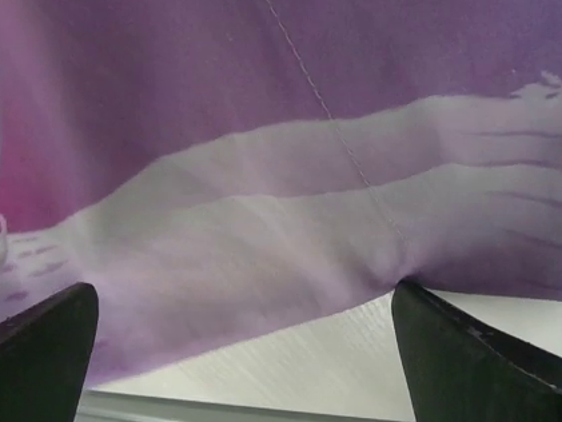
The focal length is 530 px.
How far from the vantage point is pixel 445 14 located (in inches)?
3.43

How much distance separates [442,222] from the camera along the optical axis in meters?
0.123

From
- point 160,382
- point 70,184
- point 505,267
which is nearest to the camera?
point 505,267

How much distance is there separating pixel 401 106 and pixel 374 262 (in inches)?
1.92

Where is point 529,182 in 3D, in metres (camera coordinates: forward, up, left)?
(0.108, 0.006, -0.050)

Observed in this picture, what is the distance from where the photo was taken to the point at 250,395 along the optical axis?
0.239 m

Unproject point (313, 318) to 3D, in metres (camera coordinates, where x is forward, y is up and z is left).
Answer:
(0.166, -0.034, -0.010)

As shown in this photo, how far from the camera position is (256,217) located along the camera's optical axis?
0.138 metres

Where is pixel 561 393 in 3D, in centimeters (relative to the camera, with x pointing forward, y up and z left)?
(7.6, -2.6, -4.0)

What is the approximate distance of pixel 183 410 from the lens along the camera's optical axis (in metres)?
0.302

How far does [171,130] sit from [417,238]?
2.54 inches

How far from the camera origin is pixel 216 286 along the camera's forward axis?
0.167 meters

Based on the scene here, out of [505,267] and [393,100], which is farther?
[505,267]

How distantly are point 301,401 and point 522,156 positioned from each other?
0.519 feet

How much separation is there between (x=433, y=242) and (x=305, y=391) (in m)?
0.115

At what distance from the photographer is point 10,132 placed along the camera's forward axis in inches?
5.54

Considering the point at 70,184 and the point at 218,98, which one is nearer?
the point at 218,98

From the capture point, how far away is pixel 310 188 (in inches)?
4.87

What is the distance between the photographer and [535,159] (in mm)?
103

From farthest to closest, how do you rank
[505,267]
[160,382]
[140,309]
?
[160,382] → [140,309] → [505,267]

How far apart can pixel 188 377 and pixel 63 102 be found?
0.525 feet

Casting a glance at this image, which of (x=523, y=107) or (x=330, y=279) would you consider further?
(x=330, y=279)

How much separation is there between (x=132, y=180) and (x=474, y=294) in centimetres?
9.6
